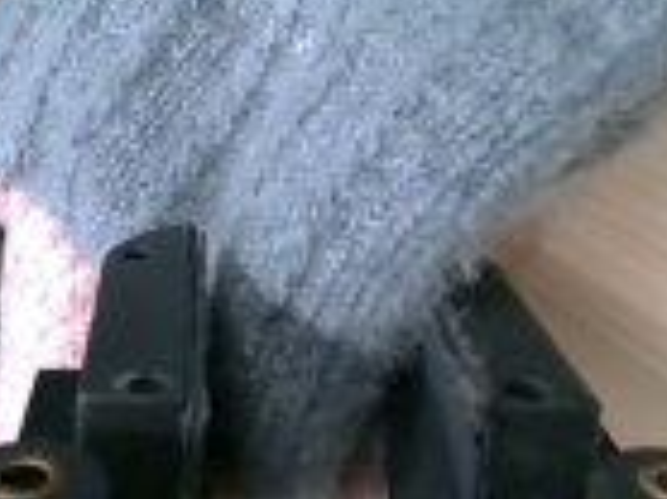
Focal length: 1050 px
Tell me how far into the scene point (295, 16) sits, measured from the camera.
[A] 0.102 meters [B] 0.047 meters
[A] 0.102 meters

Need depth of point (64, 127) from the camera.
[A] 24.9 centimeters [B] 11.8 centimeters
[B] 11.8 centimeters

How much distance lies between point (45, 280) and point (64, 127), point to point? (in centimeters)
1.8 centimeters.

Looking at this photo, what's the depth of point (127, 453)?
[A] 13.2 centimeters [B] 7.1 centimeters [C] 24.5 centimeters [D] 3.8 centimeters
[B] 7.1 centimeters

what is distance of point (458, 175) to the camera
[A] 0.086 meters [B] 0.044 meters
[A] 0.086 meters

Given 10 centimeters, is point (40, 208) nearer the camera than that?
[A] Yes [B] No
[B] No

